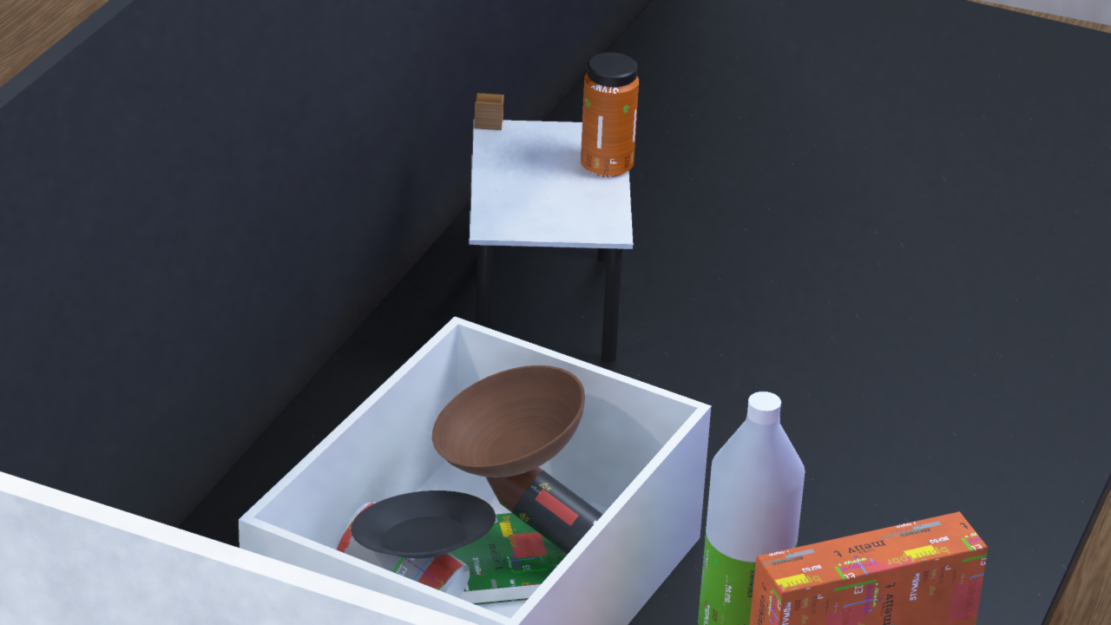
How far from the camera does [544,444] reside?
2818 mm

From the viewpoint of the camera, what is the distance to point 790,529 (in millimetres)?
2653

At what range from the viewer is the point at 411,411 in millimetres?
2904

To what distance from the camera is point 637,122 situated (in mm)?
3631

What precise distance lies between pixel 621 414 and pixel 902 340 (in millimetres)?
492

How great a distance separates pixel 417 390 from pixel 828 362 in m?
0.546

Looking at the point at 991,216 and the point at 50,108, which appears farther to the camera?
the point at 991,216

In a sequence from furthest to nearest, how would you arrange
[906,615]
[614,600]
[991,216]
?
[991,216], [614,600], [906,615]

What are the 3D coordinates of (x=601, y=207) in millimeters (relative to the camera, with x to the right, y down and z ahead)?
(51, -117, 3135)

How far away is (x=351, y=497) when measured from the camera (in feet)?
9.315

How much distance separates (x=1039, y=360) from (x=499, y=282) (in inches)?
24.91

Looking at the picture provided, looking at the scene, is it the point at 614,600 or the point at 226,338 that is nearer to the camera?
the point at 614,600

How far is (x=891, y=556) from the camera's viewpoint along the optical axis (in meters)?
2.446

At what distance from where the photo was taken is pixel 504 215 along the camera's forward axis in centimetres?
311.3

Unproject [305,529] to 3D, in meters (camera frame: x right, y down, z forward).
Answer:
(-0.245, 0.214, 2.768)

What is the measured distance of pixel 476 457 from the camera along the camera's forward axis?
2.831 m

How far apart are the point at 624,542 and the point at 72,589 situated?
0.687m
